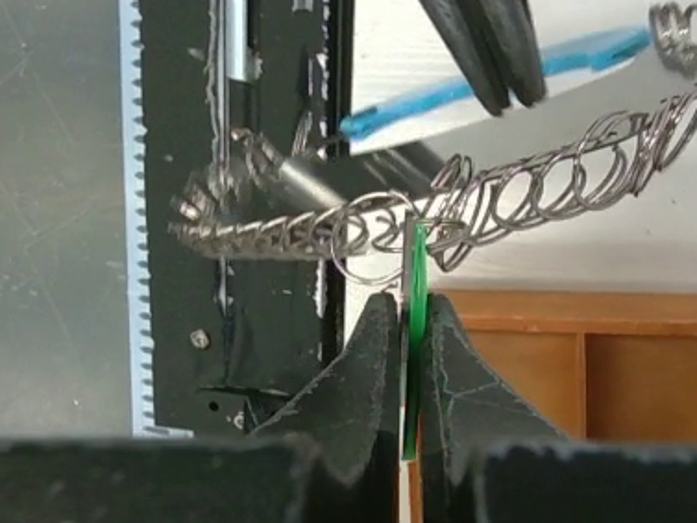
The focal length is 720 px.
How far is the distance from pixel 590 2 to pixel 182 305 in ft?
0.95

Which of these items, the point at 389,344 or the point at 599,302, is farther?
the point at 599,302

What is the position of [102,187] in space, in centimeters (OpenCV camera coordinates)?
(-14.7, -4.5, 44.9)

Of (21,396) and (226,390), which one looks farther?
(21,396)

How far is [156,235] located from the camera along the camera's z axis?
0.44 metres

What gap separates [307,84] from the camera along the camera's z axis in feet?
1.29

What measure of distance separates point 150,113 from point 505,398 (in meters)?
0.38

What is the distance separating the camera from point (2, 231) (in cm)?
48.0

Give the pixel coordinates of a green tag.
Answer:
(416,281)

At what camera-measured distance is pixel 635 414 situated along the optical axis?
37.1 centimetres

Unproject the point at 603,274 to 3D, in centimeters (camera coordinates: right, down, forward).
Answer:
(13.3, 0.7, 36.5)

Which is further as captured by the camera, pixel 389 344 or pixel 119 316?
pixel 119 316

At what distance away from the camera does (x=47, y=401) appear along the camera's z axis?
19.68 inches

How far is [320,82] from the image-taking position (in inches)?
15.43

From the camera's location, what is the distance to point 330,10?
38.2 cm

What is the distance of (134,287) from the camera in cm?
45.8

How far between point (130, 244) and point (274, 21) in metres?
0.16

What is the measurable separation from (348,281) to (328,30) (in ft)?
0.46
